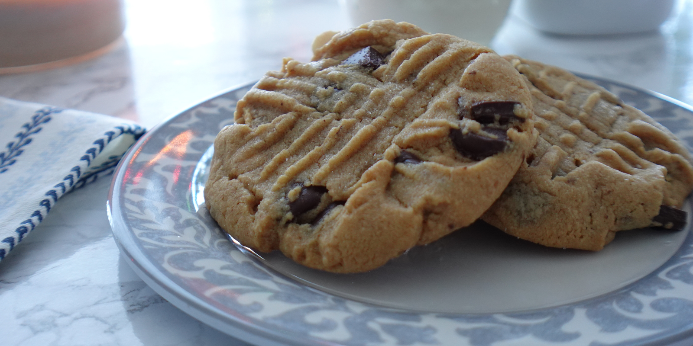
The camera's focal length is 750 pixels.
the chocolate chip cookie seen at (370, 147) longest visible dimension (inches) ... 3
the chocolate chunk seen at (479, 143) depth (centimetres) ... 16
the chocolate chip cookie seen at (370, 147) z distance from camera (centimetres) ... 17
